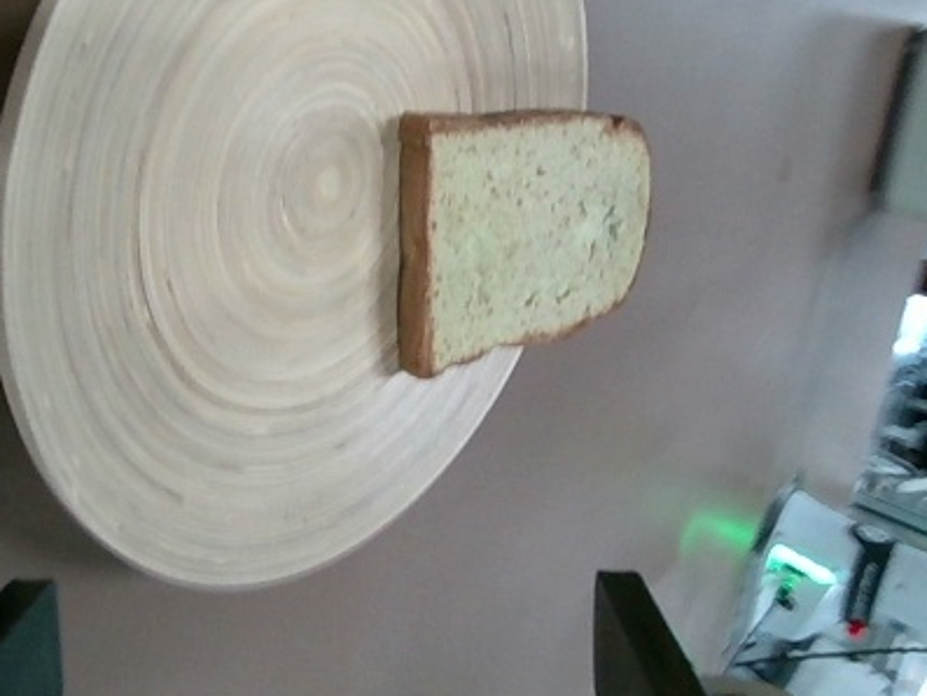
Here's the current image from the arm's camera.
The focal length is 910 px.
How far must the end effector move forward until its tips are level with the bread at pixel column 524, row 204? approximately 24.9 centimeters
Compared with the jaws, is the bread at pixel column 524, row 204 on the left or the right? right
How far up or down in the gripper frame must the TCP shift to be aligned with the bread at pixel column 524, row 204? up 6.1 centimeters
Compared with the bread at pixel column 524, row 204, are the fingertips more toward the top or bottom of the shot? bottom
